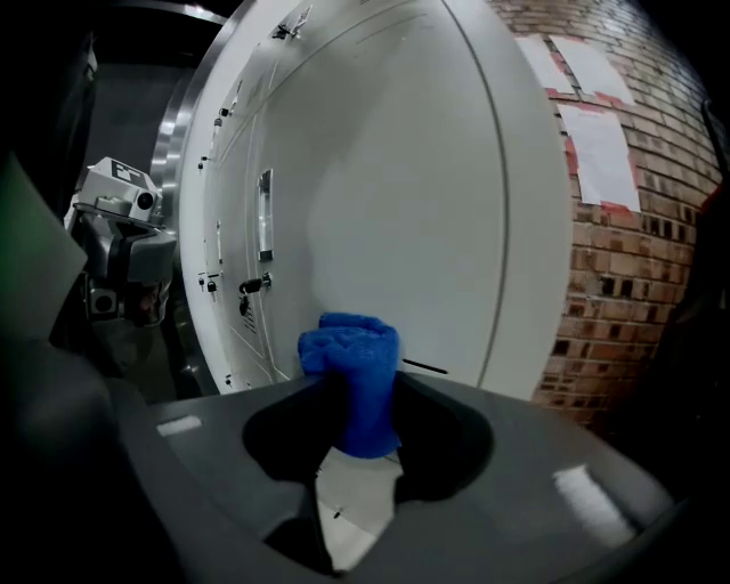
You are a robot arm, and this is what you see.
**Point (258,157) to point (383,161), how far (cm)?**
roughly 20.3cm

**Point (372,266) to point (453,340), how far (cm)?**
roughly 6.2cm

**Point (307,229) to point (245,289), how far (cm)?**
roughly 10.6cm

**If you measured from the camera, would point (245,289) or point (383,161) be closer?**
point (383,161)

**Farther one, point (258,157) or point (307,229)?**
point (258,157)

**Which one is more distant from the lens: point (453,340) or point (372,266)?**
point (372,266)

